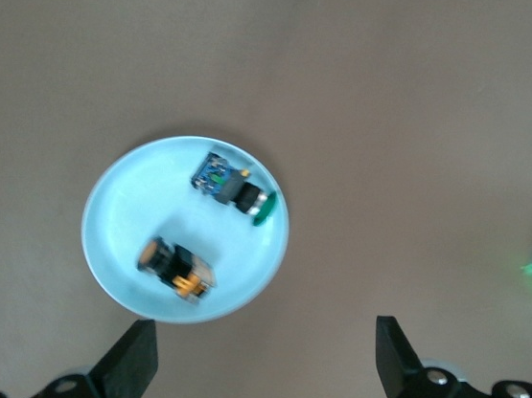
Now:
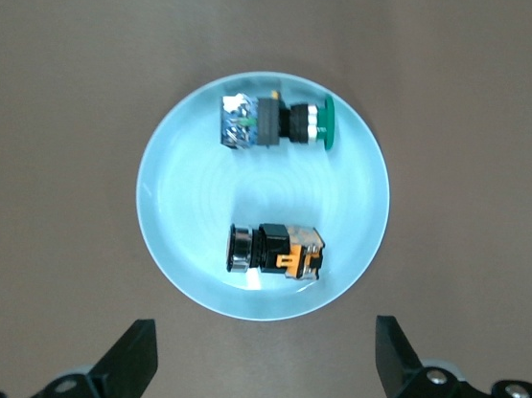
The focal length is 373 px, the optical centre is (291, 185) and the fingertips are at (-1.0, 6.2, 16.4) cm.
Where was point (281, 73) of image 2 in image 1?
[257, 160]
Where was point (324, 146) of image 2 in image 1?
[252, 220]
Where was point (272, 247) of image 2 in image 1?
[180, 270]
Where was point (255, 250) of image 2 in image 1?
[168, 266]
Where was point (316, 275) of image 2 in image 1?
[195, 301]
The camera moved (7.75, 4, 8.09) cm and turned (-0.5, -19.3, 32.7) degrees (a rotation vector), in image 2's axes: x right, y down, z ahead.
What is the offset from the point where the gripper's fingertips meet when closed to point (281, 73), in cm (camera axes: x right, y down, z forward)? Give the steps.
Same point in image 1: (257, 160)
Lens distortion: small
Corrected for the turn = (257, 160) rotated by (0.5, 19.3, -32.7) degrees = (368, 143)
Parallax in x = 368 - 281 = 87 px
Pixels from centre = 368 - 291 = 77 px
Depth = (focal length · move right - pixels from centre · move ahead) / parallax = (373 · 7.75 - 77 · 8.09) / 87 = (2890.75 - 622.93) / 87 = 2267.82 / 87 = 26.1 cm
Right of the camera = (x - centre x) · depth / focal length = (281 - 291) · 26.1 / 373 = -0.7 cm
Down from the camera = (y - centre y) · depth / focal length = (73 - 185) · 26.1 / 373 = -7.8 cm
Offset = (right, down, depth) - fingertips = (-0.7, -7.8, 26.1) - (-1.0, 6.2, 16.4) = (0.3, -14.0, 9.7) cm
If I closed now, would that point be between the fingertips? no
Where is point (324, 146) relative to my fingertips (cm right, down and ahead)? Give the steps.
Same point in image 1: (252, 220)
Lens distortion: small
Corrected for the turn = (252, 220) rotated by (0.5, 19.3, -32.7) degrees = (398, 198)
Parallax in x = 398 - 324 = 74 px
Pixels from centre = 398 - 291 = 107 px
Depth = (focal length · move right - pixels from centre · move ahead) / parallax = (373 · 7.75 - 107 · 8.09) / 74 = (2890.75 - 865.63) / 74 = 2025.12 / 74 = 27.4 cm
Right of the camera = (x - centre x) · depth / focal length = (324 - 291) · 27.4 / 373 = 2.4 cm
Down from the camera = (y - centre y) · depth / focal length = (146 - 185) · 27.4 / 373 = -2.9 cm
Offset = (right, down, depth) - fingertips = (2.4, -2.9, 27.4) - (-1.0, 6.2, 16.4) = (3.4, -9.1, 11.0) cm
If I closed now, would that point be between the fingertips? no
